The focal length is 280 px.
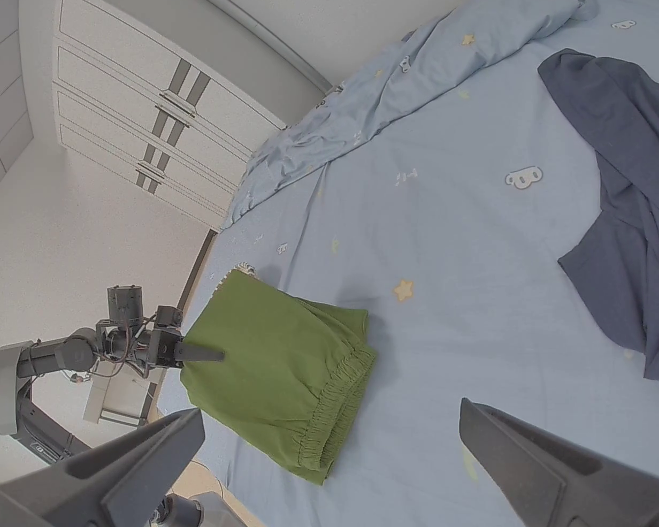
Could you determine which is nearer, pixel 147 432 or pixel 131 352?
pixel 147 432

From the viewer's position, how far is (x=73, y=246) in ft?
8.619

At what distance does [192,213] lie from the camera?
2436 millimetres

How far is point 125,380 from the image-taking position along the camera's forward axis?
269.8cm

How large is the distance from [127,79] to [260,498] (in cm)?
197.1

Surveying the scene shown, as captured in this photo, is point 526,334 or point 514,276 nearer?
point 526,334

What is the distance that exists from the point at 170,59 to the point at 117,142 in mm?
1008

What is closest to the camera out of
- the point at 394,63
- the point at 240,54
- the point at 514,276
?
the point at 514,276

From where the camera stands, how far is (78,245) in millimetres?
2674

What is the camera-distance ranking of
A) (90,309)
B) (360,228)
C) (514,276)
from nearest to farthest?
(514,276) < (360,228) < (90,309)

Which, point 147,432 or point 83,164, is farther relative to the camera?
point 83,164

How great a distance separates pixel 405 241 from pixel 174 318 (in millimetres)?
388

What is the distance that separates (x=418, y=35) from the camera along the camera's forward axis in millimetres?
622

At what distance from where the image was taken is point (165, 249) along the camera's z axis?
3.424 meters

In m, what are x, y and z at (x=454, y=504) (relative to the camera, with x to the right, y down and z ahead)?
(0.131, 0.246, 0.211)

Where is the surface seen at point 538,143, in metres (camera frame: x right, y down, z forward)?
(0.304, -0.177, 0.330)

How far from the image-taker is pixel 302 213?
0.785 m

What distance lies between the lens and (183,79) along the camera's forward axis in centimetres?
119.4

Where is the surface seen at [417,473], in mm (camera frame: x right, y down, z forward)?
(101, 235, 256)

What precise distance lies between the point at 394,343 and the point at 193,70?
1542 mm

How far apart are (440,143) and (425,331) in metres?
0.364

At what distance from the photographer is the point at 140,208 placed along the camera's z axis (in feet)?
10.660

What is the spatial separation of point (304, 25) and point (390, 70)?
1.105 m
